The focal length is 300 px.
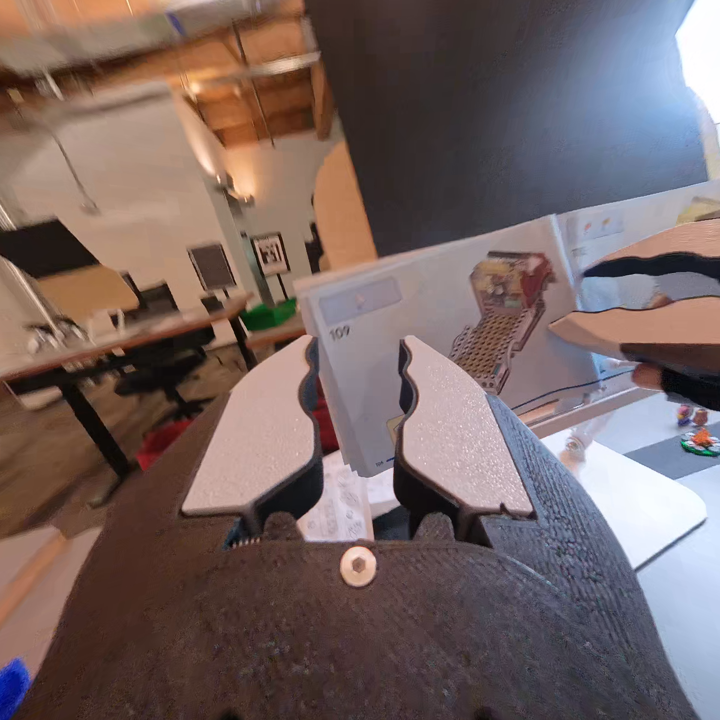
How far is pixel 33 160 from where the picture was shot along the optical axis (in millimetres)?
3409

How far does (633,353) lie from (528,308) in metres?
0.068

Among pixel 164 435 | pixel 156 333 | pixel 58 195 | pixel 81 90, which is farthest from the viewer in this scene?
pixel 58 195

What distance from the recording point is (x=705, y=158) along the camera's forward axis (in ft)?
0.771

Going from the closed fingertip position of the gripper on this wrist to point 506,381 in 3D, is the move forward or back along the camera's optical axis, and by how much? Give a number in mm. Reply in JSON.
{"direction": "forward", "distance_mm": 61}

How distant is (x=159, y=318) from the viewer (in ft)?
6.135

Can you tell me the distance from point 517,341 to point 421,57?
19.7 centimetres

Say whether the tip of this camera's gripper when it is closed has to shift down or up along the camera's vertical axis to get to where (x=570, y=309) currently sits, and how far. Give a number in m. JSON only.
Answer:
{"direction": "up", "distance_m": 0.026}

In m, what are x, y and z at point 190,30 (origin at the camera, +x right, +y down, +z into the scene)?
(-1.233, -2.399, 2.200)

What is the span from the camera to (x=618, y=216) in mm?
219

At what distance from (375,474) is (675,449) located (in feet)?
1.273

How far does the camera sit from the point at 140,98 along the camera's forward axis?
3329 mm

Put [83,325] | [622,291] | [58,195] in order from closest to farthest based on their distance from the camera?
1. [622,291]
2. [83,325]
3. [58,195]

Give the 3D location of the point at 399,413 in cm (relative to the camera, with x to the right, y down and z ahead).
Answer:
(2.6, 3.5, 19.8)

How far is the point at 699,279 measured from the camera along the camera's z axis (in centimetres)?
17.7

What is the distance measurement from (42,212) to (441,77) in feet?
17.481

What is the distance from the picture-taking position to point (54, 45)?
6.671 feet

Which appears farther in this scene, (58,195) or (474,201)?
(58,195)

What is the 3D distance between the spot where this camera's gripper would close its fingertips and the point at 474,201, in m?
0.141

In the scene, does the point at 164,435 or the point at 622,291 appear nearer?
the point at 622,291

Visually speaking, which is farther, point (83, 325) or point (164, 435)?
point (164, 435)

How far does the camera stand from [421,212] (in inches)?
7.94

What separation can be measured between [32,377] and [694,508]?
221.8cm

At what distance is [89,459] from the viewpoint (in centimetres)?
232.1

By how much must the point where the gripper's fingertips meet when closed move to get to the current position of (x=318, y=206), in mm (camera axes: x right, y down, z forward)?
(-27, -90, 52)

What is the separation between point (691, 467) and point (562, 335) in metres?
0.289

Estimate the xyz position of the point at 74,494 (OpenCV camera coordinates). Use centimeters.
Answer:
(-183.2, 86.4, 193.6)
